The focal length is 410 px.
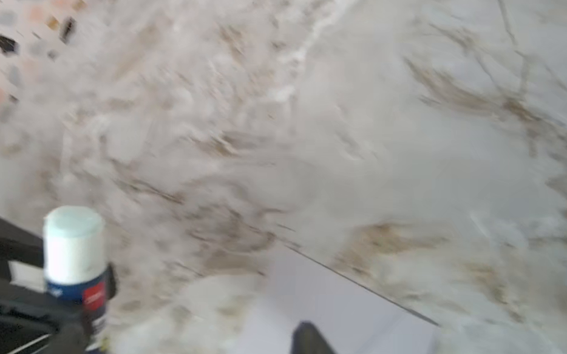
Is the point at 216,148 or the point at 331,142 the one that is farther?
the point at 216,148

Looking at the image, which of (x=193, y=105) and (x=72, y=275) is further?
(x=193, y=105)

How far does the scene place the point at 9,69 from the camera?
635 mm

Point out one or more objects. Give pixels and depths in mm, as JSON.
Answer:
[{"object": "uncapped glue stick", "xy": [76, 268], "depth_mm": 154}]

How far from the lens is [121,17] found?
59.4cm

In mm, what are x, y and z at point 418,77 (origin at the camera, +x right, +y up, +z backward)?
(104, 77, -355)

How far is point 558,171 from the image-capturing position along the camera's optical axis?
0.294 metres

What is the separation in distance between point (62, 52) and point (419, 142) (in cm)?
58.5

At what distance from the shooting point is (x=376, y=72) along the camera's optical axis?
0.372m

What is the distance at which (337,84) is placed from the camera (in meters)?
0.380

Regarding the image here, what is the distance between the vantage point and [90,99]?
0.524 m

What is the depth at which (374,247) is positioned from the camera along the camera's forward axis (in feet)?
1.021

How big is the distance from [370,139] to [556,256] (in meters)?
0.127

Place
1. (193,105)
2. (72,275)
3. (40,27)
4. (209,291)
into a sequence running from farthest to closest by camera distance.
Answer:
(40,27)
(193,105)
(209,291)
(72,275)

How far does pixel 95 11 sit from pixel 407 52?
538 mm

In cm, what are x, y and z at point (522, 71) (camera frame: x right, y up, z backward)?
(16.3, 7.4, -32.8)

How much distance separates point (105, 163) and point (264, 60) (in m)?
0.217

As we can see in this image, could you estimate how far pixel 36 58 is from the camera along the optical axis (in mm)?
666
